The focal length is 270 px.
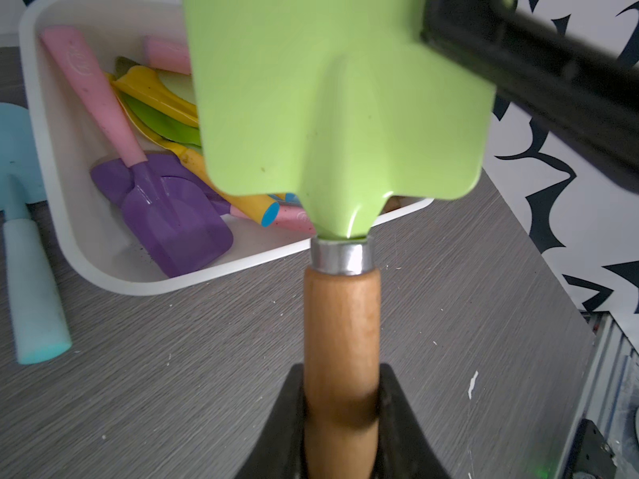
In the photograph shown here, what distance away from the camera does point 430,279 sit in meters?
0.364

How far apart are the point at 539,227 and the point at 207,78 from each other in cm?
65.1

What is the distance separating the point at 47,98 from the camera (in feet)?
0.668

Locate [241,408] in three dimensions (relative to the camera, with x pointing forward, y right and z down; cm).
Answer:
(24.9, -6.9, 14.1)

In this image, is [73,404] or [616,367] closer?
[73,404]

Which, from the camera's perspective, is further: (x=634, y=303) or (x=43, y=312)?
(x=634, y=303)

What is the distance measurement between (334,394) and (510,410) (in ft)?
1.386

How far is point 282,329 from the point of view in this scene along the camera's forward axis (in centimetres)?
27.9

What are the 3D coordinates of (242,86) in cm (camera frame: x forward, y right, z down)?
(6.6, -1.9, -3.5)

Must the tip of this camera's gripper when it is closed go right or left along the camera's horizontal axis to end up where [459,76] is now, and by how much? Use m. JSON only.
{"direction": "right", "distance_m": 0.028}

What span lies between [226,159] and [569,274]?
0.690m

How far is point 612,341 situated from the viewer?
18.45 inches

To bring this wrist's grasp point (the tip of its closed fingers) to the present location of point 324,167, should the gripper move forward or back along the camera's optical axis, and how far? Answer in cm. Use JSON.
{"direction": "back", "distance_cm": 2.7}

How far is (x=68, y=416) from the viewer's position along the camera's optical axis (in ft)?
0.696

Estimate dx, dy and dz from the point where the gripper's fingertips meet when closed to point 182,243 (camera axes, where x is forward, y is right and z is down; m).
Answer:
(0.149, -0.127, -0.044)

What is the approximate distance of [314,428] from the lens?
0.067 m

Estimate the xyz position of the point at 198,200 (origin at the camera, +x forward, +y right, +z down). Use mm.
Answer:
(260, -113, -35)

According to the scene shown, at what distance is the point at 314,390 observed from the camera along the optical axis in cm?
7.0

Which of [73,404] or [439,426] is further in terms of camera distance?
[439,426]

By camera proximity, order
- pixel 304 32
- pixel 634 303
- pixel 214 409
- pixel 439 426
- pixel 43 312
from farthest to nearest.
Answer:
pixel 634 303 > pixel 439 426 > pixel 214 409 > pixel 43 312 > pixel 304 32

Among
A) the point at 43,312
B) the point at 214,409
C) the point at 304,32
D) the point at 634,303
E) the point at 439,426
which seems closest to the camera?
the point at 304,32

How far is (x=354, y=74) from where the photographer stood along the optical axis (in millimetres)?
64

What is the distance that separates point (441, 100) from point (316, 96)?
32mm

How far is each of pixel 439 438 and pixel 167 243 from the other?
34.8cm

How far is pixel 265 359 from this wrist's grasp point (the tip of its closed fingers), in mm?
189

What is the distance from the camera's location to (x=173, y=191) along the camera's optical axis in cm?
25.1

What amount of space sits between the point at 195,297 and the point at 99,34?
0.238 metres
